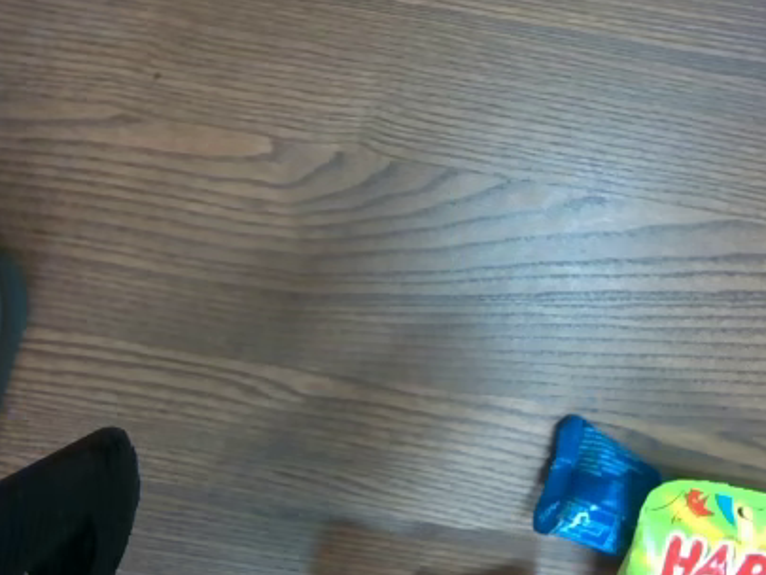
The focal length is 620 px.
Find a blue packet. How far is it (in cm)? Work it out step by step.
Location: (598, 479)
Endpoints: (582, 543), (613, 442)
Size in pixels = sqrt((613 - 582)^2 + (543 - 442)^2) = 106 px
True size: about 5.2 cm
Depth = focal length * true size / size in pixels = 620 * 5.2 / 106 = 30.4 cm
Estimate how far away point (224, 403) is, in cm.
33.1
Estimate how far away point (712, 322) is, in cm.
34.5
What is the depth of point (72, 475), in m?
0.080
